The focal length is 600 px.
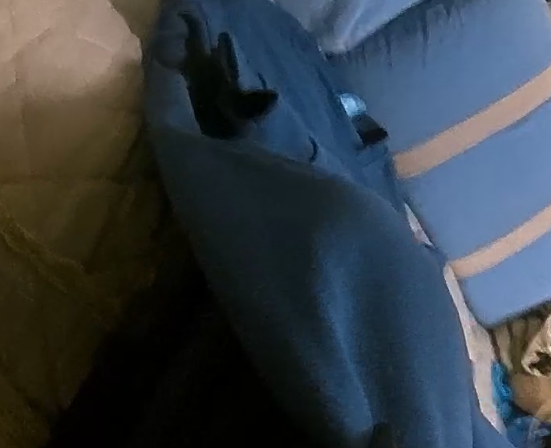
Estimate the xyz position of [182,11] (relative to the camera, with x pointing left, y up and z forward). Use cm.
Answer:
(6.0, 13.3, 34.9)

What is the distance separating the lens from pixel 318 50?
644 mm

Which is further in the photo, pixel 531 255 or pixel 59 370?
pixel 531 255

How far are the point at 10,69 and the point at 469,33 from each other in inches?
24.28

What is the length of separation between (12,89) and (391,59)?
56.7 centimetres

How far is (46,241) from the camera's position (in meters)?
0.22

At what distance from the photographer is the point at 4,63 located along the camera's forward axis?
0.762ft

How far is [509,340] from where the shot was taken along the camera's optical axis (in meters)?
0.94

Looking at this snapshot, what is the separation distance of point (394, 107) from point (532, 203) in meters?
0.27

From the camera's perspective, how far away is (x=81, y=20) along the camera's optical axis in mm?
291

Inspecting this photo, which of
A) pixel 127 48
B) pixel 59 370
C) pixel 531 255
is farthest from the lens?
pixel 531 255

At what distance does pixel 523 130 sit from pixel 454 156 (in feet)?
0.36

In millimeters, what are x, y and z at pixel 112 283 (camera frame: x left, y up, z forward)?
(70, -24, 245)

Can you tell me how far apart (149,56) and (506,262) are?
721 mm

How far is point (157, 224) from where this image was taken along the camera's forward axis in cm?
28.3

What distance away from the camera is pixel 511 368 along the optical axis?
911 mm

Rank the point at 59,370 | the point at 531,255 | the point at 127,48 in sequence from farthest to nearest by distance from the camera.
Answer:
the point at 531,255
the point at 127,48
the point at 59,370

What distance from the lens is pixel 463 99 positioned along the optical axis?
747 millimetres

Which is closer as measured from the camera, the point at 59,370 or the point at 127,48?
the point at 59,370

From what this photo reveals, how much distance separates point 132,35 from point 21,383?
0.716 feet

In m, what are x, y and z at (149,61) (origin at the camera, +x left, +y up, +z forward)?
(0.072, 0.091, 0.317)

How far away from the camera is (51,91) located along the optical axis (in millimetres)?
254
